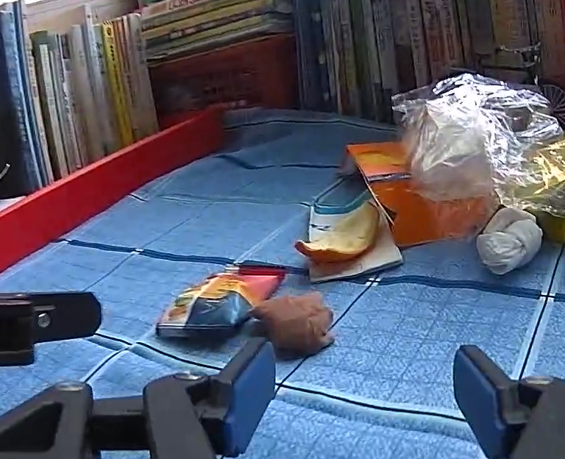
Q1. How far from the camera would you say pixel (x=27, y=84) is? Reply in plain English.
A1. Seen from the camera, pixel (x=27, y=84) lies at a depth of 56.7 cm.

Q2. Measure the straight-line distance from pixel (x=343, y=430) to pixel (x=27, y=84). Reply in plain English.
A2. Going straight from pixel (x=343, y=430) to pixel (x=27, y=84) covers 53.1 cm.

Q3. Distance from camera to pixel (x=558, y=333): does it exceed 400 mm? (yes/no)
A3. No

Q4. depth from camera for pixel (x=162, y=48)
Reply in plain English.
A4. The range from the camera to pixel (x=162, y=48) is 75.0 cm.

